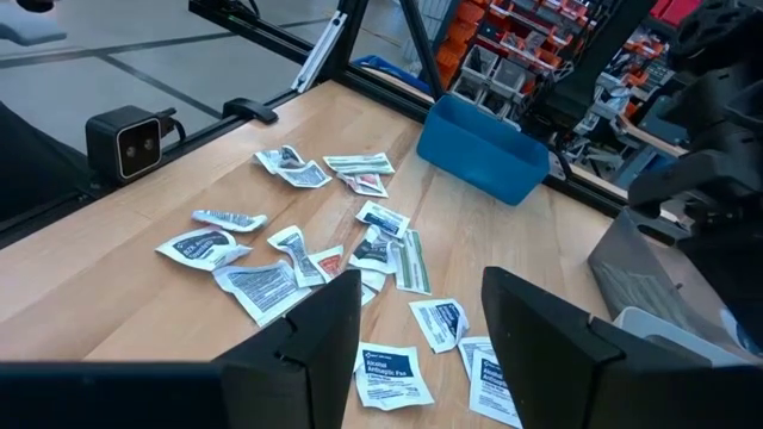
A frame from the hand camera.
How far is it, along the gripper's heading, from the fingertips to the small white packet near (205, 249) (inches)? 6.3 inches.
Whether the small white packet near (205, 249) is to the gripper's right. No.
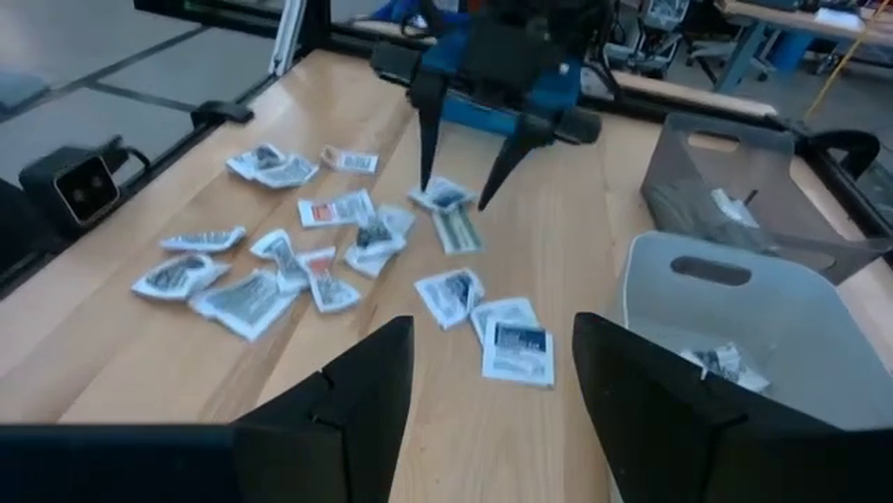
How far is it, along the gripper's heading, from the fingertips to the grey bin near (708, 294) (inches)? 8.0 inches.
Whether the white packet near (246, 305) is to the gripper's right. No.
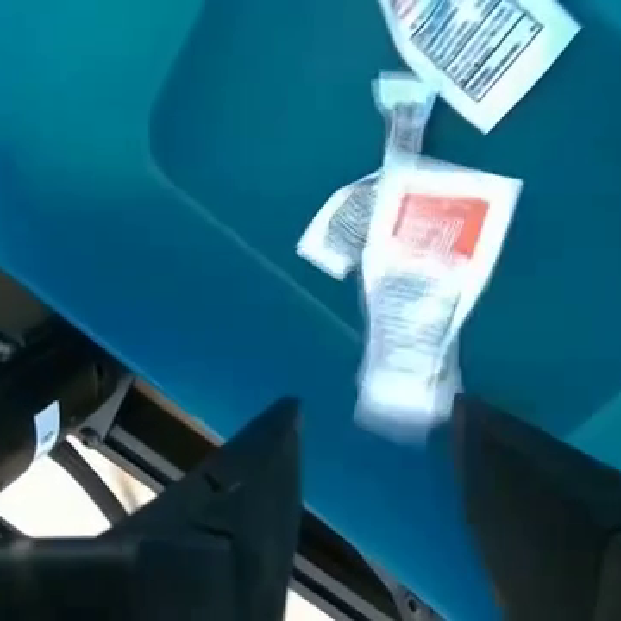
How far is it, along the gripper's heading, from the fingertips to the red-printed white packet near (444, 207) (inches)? 2.3 inches.
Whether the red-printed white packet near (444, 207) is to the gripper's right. Yes.
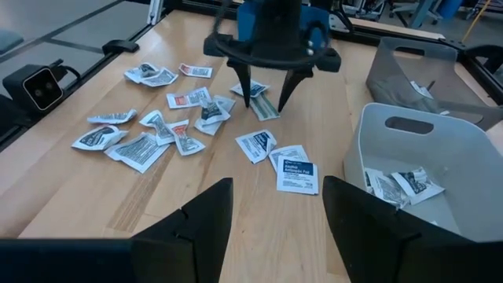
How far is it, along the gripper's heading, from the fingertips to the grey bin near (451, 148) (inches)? 7.4 inches.
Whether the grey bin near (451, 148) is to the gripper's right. Yes.
